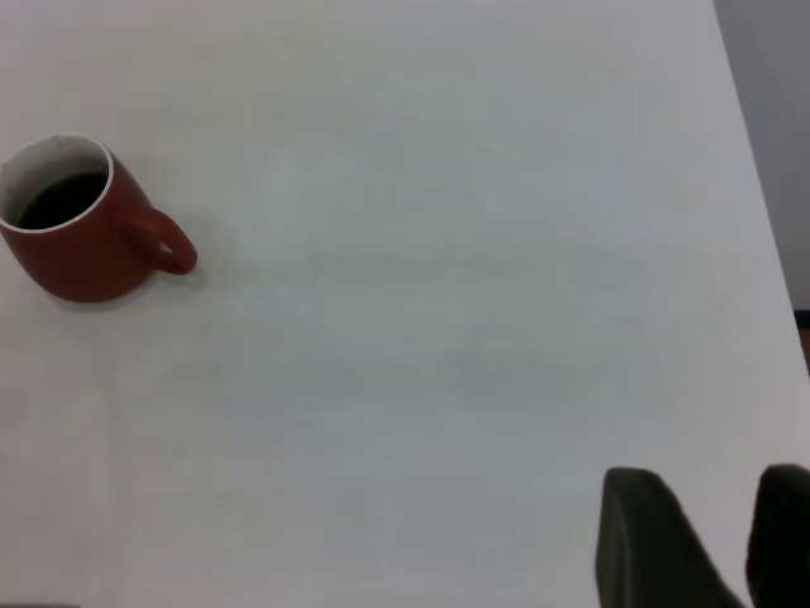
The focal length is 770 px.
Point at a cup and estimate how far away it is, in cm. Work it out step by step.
Pixel: (76, 247)
Edge pixels: (30, 276), (136, 182)
Apparent size = √((136 − 30)² + (276 − 182)²) = 142 px
True size ≈ 10.0 cm
Distance = focal length × true size ÷ apparent size = 770 × 10.0 ÷ 142 = 54.2 cm
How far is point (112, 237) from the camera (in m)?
0.512
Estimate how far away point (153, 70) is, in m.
0.669
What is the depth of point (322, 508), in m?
0.474
